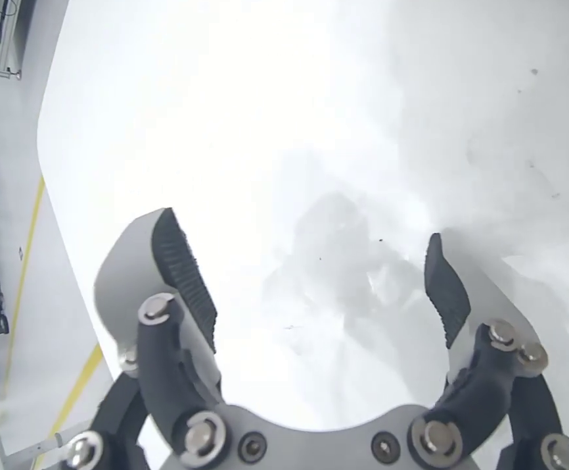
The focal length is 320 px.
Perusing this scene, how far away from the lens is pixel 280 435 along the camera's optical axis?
6.3 centimetres

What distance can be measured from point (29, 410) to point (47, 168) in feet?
14.785

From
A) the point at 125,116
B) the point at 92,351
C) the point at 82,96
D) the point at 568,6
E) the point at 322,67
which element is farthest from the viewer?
the point at 92,351

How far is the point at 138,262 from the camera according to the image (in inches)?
3.77

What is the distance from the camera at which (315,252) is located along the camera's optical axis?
6.28 inches

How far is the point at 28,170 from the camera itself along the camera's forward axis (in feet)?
8.638

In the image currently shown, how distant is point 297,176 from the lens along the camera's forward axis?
162 mm

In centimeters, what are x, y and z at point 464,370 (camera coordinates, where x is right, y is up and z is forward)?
(4.6, -3.5, 7.5)

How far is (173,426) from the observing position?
67 mm

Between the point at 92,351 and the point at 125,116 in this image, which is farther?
the point at 92,351

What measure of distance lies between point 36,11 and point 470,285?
334.4 centimetres

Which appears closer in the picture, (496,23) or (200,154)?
(496,23)

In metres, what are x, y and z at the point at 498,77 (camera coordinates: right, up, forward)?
(0.075, 0.055, 0.098)

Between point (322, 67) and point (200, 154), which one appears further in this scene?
point (200, 154)

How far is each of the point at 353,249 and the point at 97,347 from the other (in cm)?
229.7

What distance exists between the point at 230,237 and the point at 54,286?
2.808 metres

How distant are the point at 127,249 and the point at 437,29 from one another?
0.134 m

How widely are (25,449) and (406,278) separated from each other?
183.0 cm

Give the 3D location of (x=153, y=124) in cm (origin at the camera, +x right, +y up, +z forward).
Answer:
(-10.1, 8.5, 24.8)

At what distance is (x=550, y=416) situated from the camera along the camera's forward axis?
67mm

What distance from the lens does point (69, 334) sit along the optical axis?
2.325m

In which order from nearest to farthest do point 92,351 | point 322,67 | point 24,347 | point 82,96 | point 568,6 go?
1. point 568,6
2. point 322,67
3. point 82,96
4. point 92,351
5. point 24,347

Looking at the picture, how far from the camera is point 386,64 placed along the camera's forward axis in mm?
124
